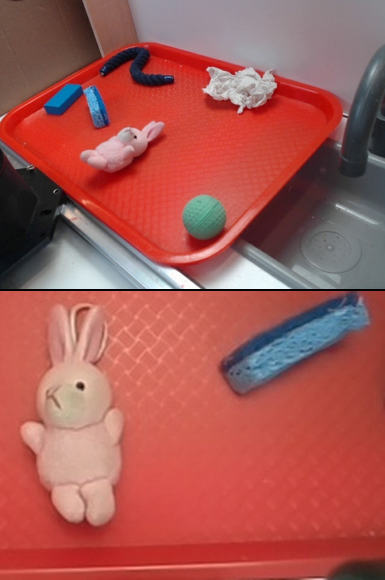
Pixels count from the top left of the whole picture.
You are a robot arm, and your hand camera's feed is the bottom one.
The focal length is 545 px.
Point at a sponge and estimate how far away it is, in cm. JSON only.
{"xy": [293, 344], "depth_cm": 26.2}
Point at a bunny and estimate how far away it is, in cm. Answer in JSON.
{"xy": [76, 424], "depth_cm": 25.4}
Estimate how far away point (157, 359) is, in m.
0.284
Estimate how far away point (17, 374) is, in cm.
28.2
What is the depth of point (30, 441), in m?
0.267
